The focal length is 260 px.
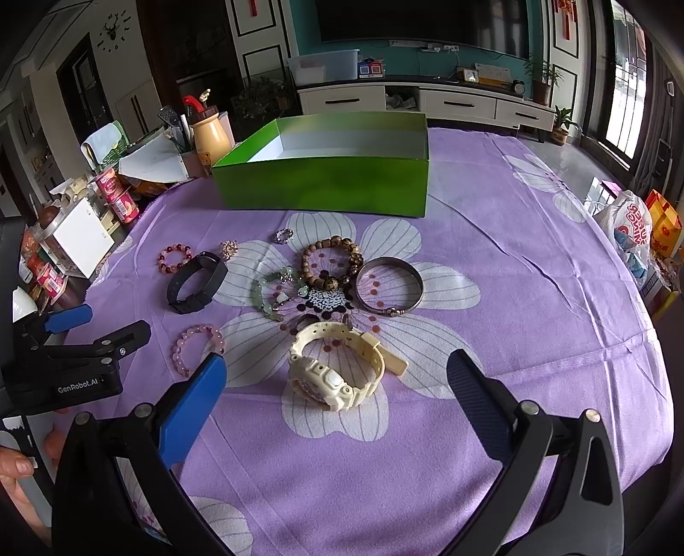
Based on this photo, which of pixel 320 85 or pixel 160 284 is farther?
pixel 320 85

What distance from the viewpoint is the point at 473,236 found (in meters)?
0.259

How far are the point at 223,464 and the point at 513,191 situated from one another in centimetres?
46.2

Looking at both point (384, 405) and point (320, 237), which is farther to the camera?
point (320, 237)

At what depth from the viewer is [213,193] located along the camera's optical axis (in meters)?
0.403

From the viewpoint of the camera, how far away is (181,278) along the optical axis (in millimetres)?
257

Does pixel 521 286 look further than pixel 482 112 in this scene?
No

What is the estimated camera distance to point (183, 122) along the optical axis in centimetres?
42.2

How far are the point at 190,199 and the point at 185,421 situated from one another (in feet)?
1.454

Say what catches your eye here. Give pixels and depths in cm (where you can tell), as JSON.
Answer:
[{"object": "open green box", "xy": [325, 188], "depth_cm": 29.0}, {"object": "green bracelet", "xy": [261, 295]}, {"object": "cream watch", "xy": [325, 381], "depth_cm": 14.3}, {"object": "metal bangle", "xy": [415, 282]}, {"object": "pink bead bracelet", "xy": [180, 355]}, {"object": "wooden bead bracelet", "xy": [355, 257]}]

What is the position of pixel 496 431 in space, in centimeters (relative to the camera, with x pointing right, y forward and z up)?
(5.0, 6.2, -4.9)

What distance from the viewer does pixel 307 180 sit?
286 mm

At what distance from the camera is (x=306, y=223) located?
1.008ft

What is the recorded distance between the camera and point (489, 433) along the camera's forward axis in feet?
0.213

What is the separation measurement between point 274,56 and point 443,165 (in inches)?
79.02

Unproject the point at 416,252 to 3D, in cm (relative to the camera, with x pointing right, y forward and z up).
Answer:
(7.8, 25.5, 2.6)

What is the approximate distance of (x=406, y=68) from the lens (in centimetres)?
150.1

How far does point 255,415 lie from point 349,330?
95 mm
